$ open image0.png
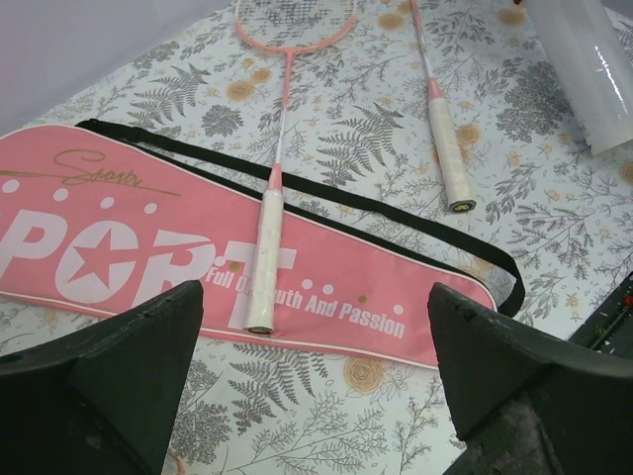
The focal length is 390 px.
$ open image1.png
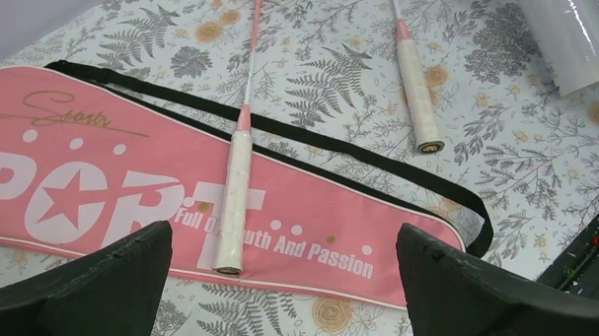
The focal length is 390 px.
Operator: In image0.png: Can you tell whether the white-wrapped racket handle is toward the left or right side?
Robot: right
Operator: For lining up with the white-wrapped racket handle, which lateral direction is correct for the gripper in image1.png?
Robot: right
